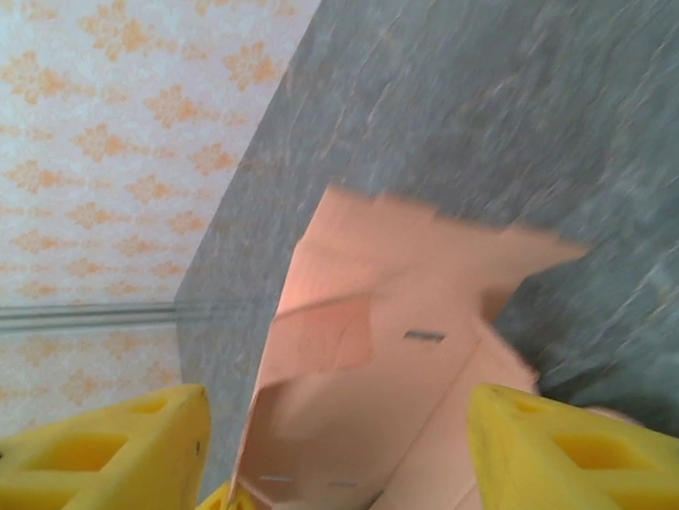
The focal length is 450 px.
Q: Along the gripper's forward direction, how far do the fingertips have left to the wallpaper at pixel <120, 80>? In centimetres, please.
A: 38.4 centimeters
Q: Which horizontal and vertical shift centers the end effector on the wallpaper at pixel <120, 80>? In centimetres, please.
A: left: 20.9 centimeters, up: 1.8 centimeters
